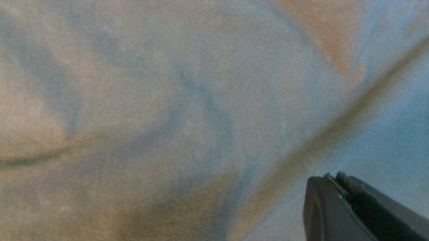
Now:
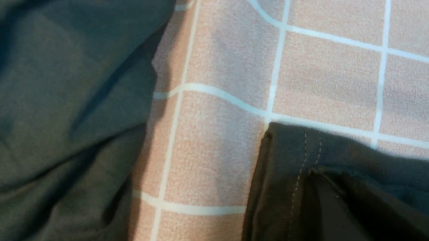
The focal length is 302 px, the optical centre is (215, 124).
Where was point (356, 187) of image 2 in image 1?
on the gripper
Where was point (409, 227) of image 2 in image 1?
on the gripper
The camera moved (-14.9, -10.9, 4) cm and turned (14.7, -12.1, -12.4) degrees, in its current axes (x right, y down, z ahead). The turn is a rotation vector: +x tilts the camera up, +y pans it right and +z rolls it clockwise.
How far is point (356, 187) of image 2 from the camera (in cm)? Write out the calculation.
Same point in image 1: it moves with the camera, so can't triangulate
Depth by eye: about 10.5 cm
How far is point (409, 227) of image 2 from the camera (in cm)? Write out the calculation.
Same point in image 1: it moves with the camera, so can't triangulate
Depth by eye: about 8.5 cm
